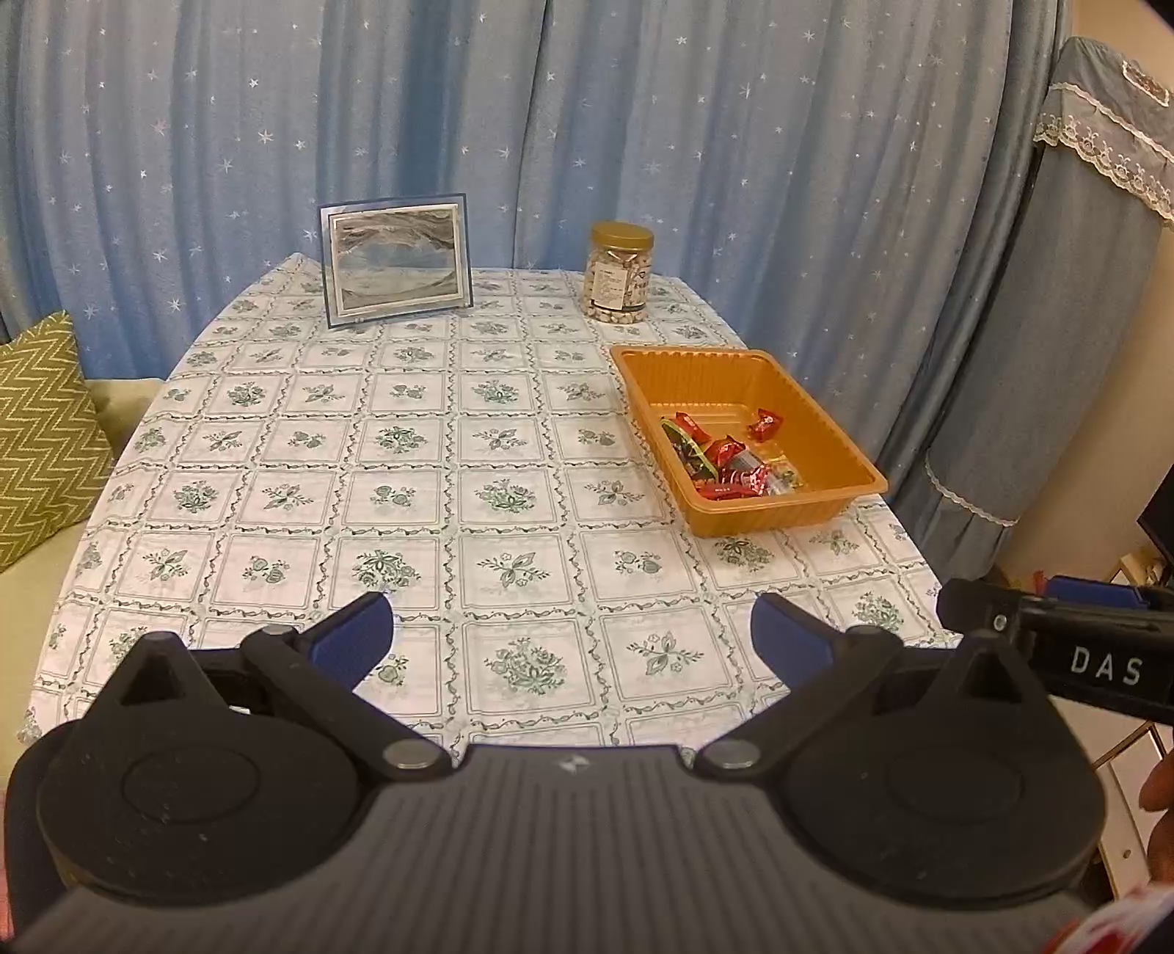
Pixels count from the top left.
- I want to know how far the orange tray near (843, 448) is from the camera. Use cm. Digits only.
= 51.1
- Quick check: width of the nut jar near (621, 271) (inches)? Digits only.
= 3.8
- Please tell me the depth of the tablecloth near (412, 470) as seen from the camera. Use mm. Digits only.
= 505
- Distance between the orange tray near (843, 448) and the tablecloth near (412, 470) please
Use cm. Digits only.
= 42.9
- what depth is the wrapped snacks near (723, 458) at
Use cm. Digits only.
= 52.5
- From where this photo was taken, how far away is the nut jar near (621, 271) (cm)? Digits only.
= 77.2
